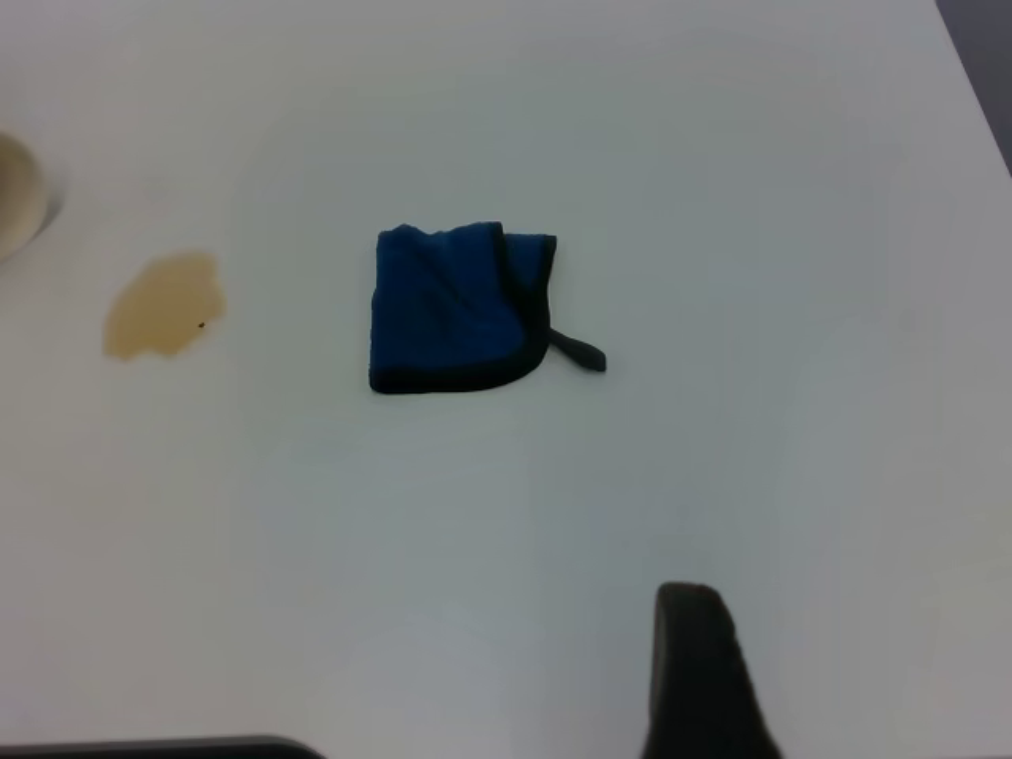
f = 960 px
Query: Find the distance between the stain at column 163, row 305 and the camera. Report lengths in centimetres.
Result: The distance from the camera to the stain at column 163, row 305 is 59.9 centimetres.
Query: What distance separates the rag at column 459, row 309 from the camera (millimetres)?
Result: The estimated depth of the rag at column 459, row 309 from the camera is 578 millimetres.
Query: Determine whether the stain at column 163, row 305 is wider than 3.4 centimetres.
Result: Yes
